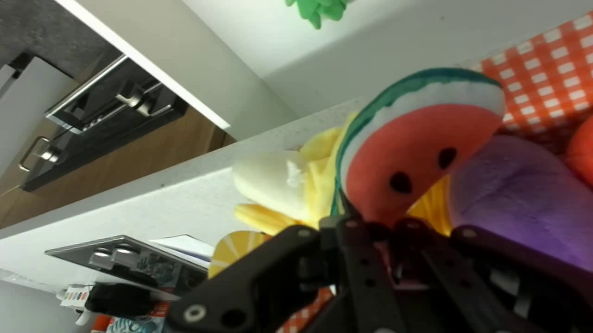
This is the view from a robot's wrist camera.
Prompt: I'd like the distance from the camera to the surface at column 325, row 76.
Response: 397 millimeters

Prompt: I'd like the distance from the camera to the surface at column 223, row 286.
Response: 94 millimeters

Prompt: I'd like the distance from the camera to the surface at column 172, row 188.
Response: 354 millimeters

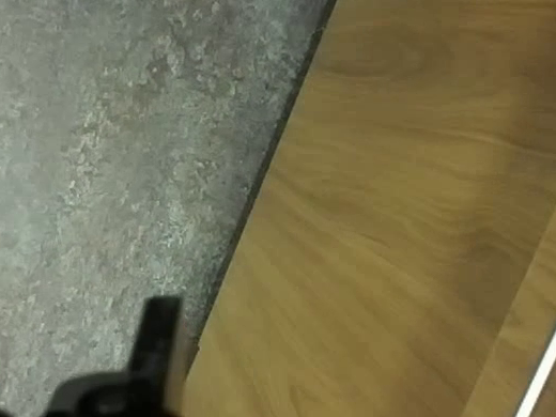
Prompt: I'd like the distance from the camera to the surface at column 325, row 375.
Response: 596 millimeters

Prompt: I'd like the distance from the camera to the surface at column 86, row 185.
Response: 966 millimeters

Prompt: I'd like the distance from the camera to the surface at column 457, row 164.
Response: 522 millimeters

